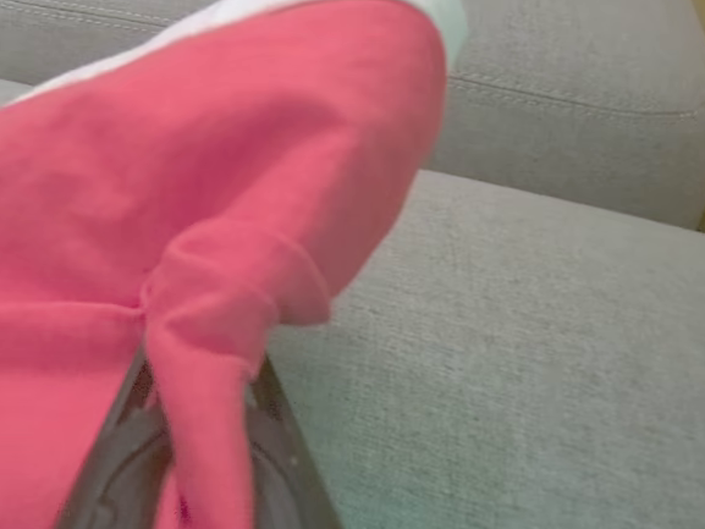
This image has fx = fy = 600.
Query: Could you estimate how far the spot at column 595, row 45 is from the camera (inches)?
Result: 16.1
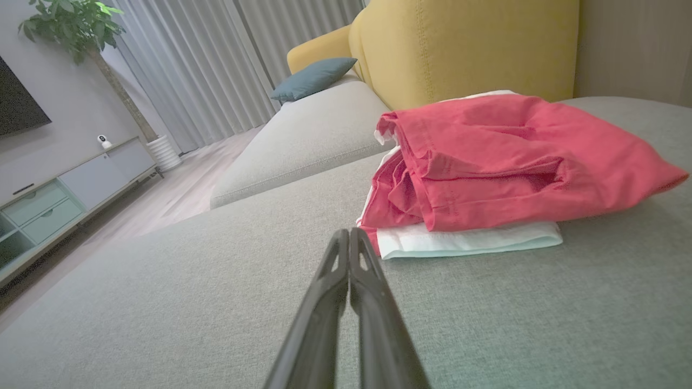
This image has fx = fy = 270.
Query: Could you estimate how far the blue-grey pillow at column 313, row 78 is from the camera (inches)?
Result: 62.4
